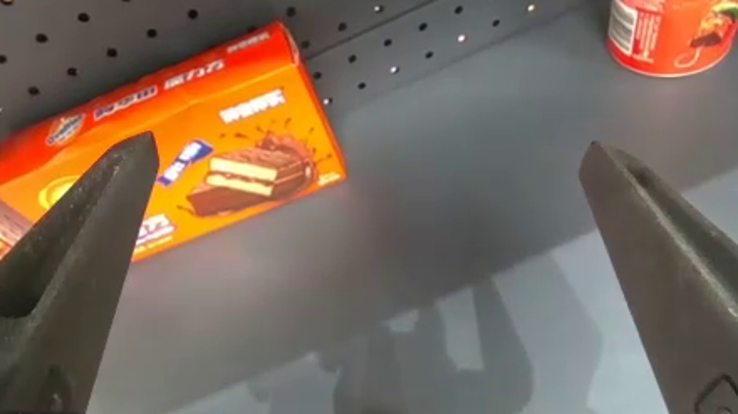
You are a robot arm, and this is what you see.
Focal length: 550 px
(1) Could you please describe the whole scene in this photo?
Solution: Two dark gripper fingers reach in from the left and right sides over a grey shelf with a perforated back panel. An orange box picturing a chocolate-coated layered snack lies at the upper left, and part of a red cylindrical container is visible at the upper right. The lower part of the view shows a lighter surface with blurry shadows or reflections.
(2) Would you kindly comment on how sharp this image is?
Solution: The image is somewhat soft, and the small printed text is hard to read.
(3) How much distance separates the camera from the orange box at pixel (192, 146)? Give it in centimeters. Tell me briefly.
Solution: The depth is 28 centimeters.
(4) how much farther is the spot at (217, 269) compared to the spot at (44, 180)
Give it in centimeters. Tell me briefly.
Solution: About 6 centimeters further away.
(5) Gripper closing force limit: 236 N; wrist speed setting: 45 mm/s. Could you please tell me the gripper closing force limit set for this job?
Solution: The gripper closing force limit is 236 N.
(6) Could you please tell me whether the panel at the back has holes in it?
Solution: Yes, it does.
